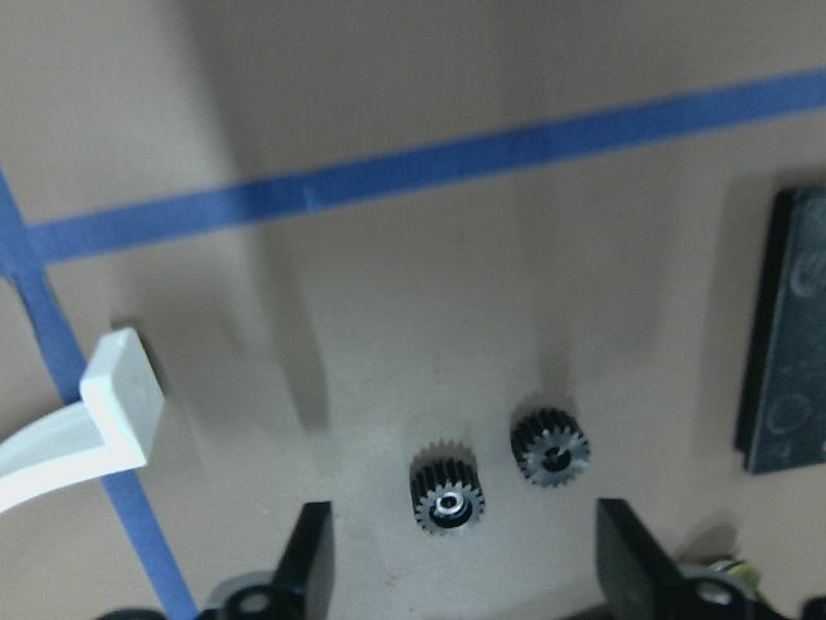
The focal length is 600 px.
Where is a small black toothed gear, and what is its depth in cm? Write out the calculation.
Pixel: (549, 444)
Edge pixels: (528, 414), (570, 480)
Size in the image = √((570 − 528)² + (480 − 414)²) = 78 px
True size ≈ 2.3 cm
Depth = focal length × true size / size in the image = 600 × 2.3 / 78 = 17.7 cm
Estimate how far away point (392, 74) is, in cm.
13.9
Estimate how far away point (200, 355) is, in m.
0.160
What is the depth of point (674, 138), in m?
0.154
